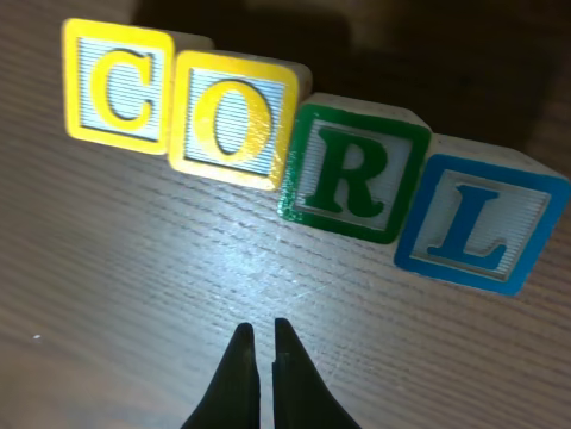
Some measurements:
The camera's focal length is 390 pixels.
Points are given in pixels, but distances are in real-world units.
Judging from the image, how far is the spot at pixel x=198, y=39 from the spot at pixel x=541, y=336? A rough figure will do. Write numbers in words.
six inches
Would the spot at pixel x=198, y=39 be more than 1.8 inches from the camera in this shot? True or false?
true
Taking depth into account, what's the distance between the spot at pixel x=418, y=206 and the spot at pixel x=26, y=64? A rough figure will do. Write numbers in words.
five inches
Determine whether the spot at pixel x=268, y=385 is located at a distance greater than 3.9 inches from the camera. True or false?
true
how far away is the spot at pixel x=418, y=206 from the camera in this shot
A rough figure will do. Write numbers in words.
four inches
